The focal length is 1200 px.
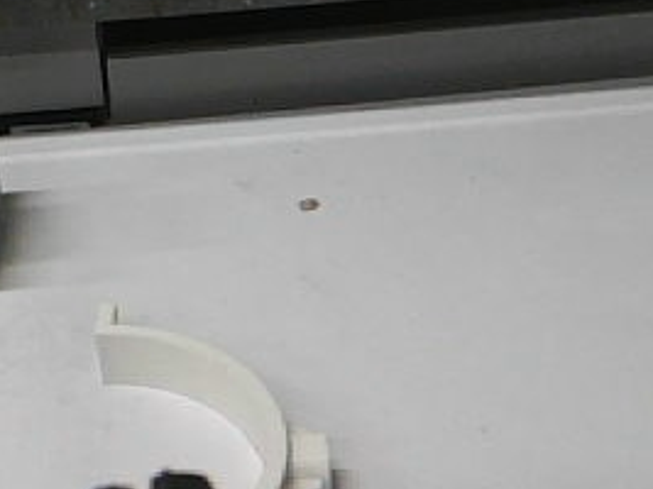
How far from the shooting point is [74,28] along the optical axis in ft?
1.770

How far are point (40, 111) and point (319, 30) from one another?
0.137 meters

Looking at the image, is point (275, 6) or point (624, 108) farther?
point (624, 108)

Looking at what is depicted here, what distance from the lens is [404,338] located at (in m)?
0.423

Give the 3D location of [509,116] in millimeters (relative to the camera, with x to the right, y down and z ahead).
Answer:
(82, -58, 569)

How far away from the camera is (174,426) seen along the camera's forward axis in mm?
384

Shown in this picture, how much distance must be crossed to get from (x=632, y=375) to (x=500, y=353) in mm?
41

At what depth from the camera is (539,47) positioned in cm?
58.4

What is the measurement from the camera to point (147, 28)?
565mm

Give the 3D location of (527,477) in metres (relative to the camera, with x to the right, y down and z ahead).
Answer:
(0.057, 0.068, 0.365)

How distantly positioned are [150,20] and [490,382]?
260mm

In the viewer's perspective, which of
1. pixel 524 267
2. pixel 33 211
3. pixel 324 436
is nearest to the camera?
pixel 324 436

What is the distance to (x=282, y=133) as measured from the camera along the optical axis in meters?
0.559

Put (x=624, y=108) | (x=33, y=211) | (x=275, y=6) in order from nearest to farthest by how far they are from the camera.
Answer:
(x=33, y=211) → (x=275, y=6) → (x=624, y=108)

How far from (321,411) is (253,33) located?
238 millimetres

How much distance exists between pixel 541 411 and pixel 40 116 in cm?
28.7

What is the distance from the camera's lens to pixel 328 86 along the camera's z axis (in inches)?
22.83

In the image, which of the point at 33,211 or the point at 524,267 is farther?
the point at 33,211

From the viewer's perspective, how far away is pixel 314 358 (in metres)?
0.414

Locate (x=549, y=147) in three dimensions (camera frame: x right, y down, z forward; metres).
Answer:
(0.094, -0.041, 0.540)

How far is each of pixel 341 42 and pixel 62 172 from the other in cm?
14.4

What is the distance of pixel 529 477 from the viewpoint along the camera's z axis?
36.5 cm

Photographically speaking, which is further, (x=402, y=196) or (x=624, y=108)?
(x=624, y=108)
